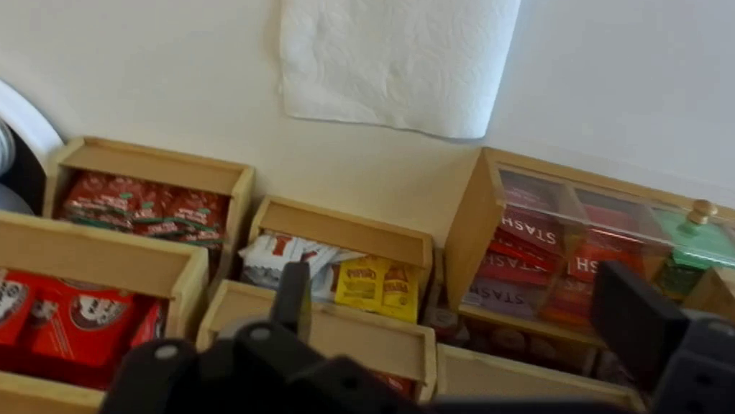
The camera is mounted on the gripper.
Q1. What's the range from the camera to pixel (412, 319), in centimeters?
A1. 42.3

Q2. how far pixel (412, 319) from pixel (446, 127)
Report lengths in centimeters.
A2. 16.3

Q3. the camera and pixel (446, 127) more than 78 centimeters apart? Reply YES or NO.
A3. NO

Q4. If I'm looking through this camera, how far away is pixel (413, 172), in centimeters?
A4. 47.8

